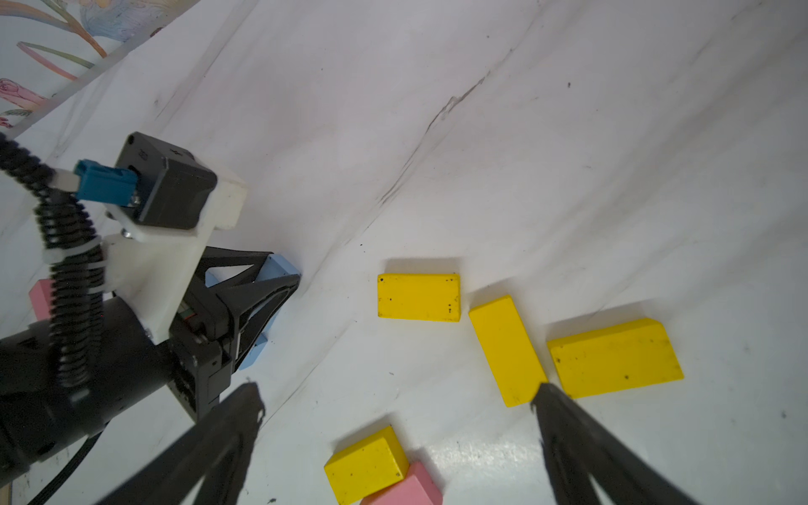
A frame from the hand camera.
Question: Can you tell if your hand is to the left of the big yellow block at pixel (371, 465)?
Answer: Nope

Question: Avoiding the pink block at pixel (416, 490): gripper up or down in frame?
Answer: up

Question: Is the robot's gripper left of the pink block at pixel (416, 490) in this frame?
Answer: Yep

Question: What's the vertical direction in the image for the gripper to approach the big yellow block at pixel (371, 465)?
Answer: down

